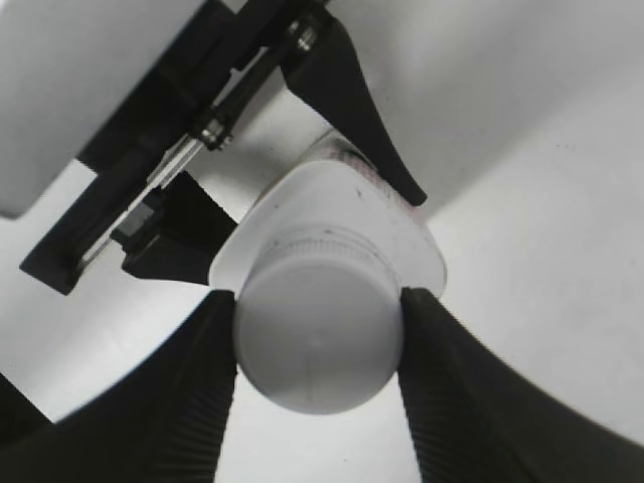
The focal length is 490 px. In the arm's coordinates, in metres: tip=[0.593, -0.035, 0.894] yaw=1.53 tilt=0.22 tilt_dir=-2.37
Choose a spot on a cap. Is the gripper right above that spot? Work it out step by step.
Cap: at (314, 347)
Where the gripper would land: (319, 327)
Offset right in the picture ≈ 0.001 m
Offset up in the picture ≈ 0.002 m
Picture right, in the arm's axes = (cos(yaw), sin(yaw)) = (cos(1.53), sin(1.53)) = (0.041, 0.999)
Picture up, in the arm's axes = (-sin(yaw), cos(yaw)) = (-0.999, 0.041)
Move = offset right × picture right + offset up × picture up = 0.001 × (0.041, 0.999) + 0.002 × (-0.999, 0.041) = (-0.002, 0.001) m
Target = tip + move = (0.593, -0.035) + (-0.002, 0.001) = (0.591, -0.034) m
Distance to move = √((-0.002)² + 0.001²) = 0.002 m
Lined up (within 0.02 m)? 0.002 < 0.02, so yes
